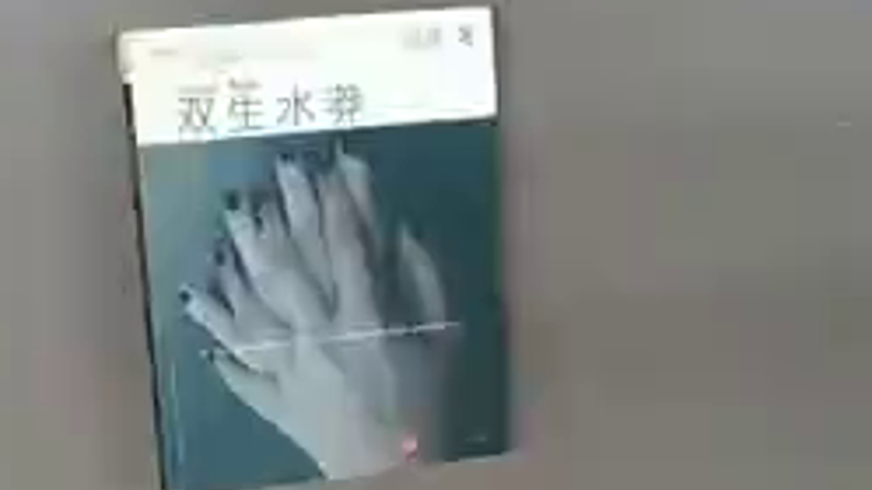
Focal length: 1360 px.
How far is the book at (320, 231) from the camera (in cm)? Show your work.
True size: about 21.0 cm
Edge pixels: (305, 18), (339, 479)
Size in the image = sqrt((339 - 305)^2 + (479 - 18)^2) = 462 px
Distance from the camera = focal length * true size / size in the image = 1360 * 21.0 / 462 = 61.8 cm
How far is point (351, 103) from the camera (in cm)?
60.7
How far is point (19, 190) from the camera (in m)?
0.640
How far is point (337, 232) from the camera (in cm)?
61.3
